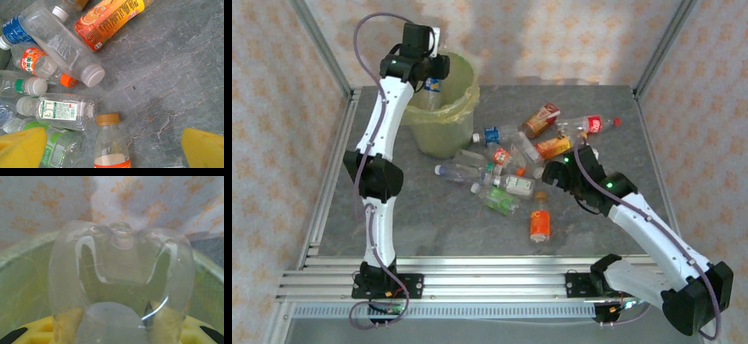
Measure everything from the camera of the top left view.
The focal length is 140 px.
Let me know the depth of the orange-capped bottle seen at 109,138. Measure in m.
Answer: 0.211
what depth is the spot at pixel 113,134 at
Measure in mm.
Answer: 215
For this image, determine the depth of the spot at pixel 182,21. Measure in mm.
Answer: 248
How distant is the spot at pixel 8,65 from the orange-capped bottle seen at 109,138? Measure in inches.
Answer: 13.3
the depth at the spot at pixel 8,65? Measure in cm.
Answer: 35.9
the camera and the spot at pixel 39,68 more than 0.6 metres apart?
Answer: No.
